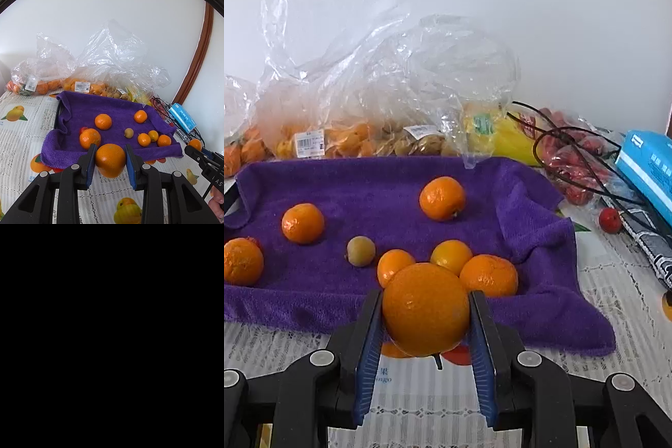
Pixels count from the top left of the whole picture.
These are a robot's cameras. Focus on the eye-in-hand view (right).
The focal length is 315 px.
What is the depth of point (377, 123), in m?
0.412
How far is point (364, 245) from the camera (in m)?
0.261
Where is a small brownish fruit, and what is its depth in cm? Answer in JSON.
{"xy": [361, 249], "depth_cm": 25.9}
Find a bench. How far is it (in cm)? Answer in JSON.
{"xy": [650, 362], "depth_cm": 17.7}
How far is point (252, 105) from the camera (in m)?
0.309
